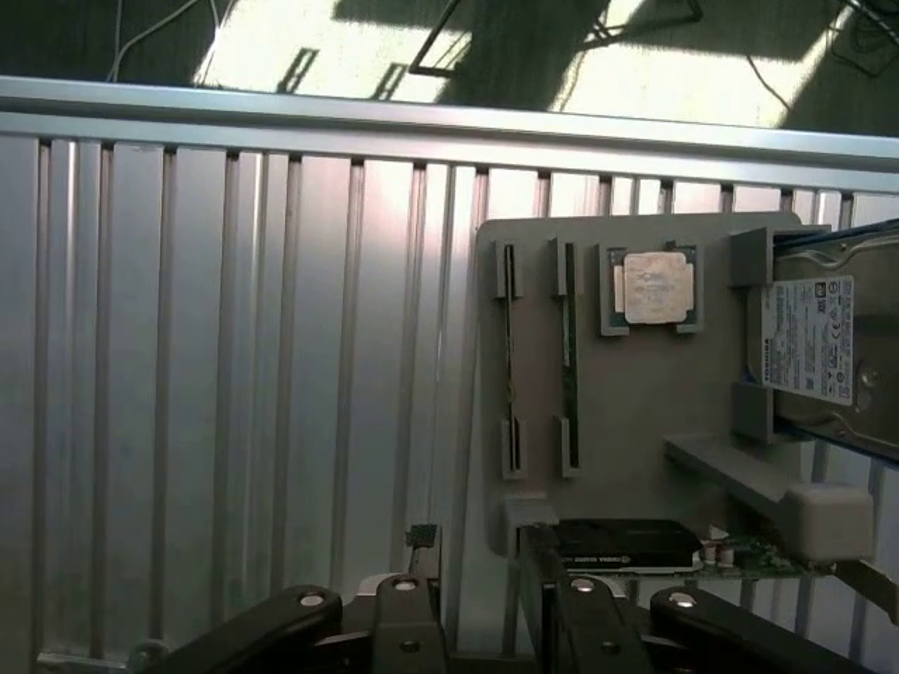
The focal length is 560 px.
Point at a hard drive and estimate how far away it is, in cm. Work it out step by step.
Pixel: (822, 344)
Edge pixels: (823, 233), (823, 438)
Span in pixels = 438 - 233 = 205 px
True span ≈ 10.6 cm
Distance from the camera = focal length × true span / span in pixels = 560 × 10.6 / 205 = 29.0 cm
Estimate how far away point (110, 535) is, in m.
0.36
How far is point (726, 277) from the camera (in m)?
0.35
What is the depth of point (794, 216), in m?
0.35
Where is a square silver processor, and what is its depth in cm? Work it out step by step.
Pixel: (653, 281)
Edge pixels: (615, 287), (693, 287)
Span in pixels = 693 - 615 = 78 px
True span ≈ 4.8 cm
Distance from the camera = focal length × true span / span in pixels = 560 × 4.8 / 78 = 34.5 cm
